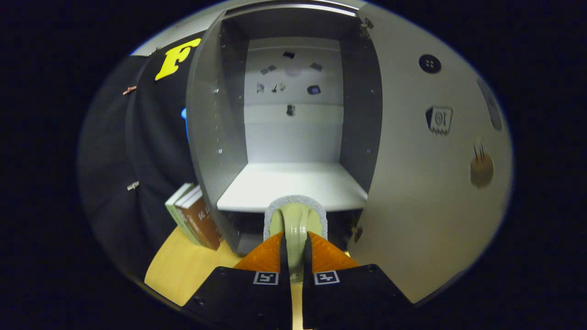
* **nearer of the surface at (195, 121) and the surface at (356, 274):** the surface at (356, 274)
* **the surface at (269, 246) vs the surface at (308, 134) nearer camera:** the surface at (269, 246)
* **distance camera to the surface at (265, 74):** 403mm
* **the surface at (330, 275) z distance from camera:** 65mm
